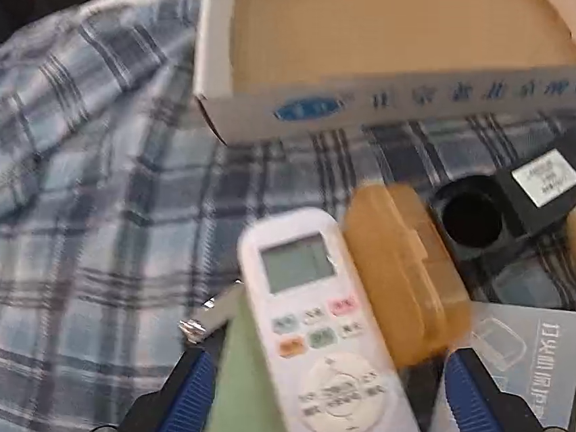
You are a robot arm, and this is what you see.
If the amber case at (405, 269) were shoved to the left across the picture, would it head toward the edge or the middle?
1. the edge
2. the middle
2
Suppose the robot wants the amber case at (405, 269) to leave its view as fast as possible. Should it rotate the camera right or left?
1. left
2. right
1
